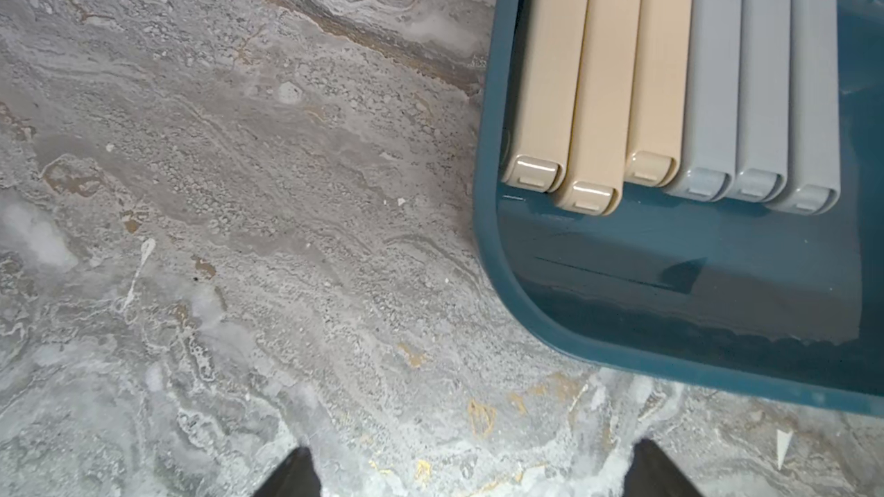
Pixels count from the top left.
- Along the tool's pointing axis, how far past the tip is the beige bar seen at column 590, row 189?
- 12 centimeters
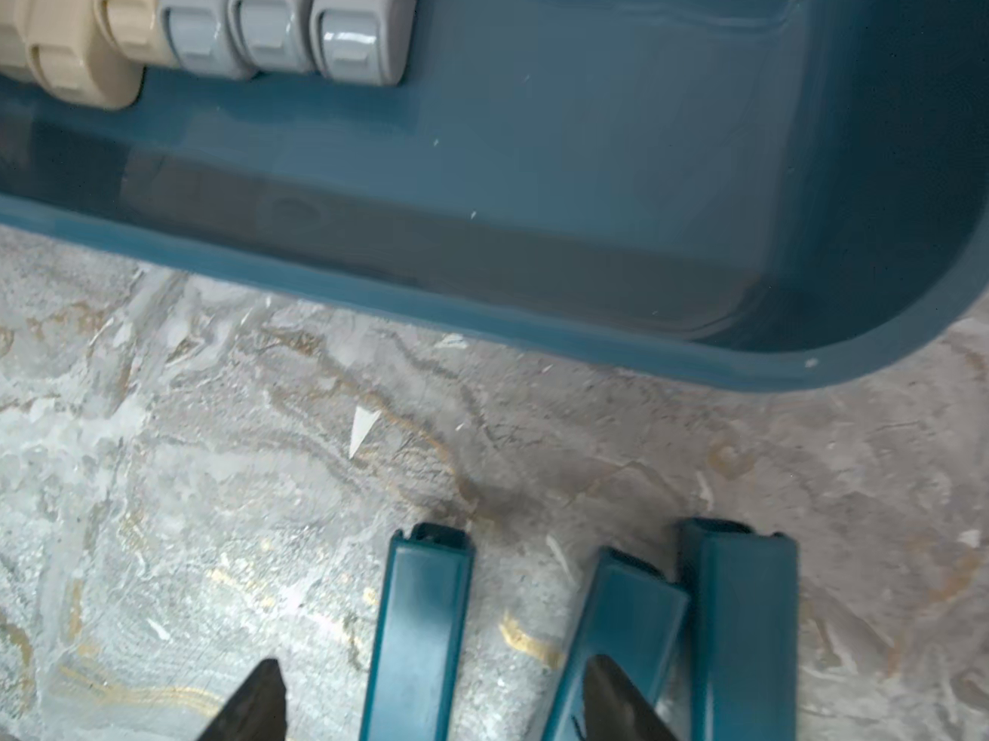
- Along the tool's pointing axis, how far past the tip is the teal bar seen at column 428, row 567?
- 6 centimeters
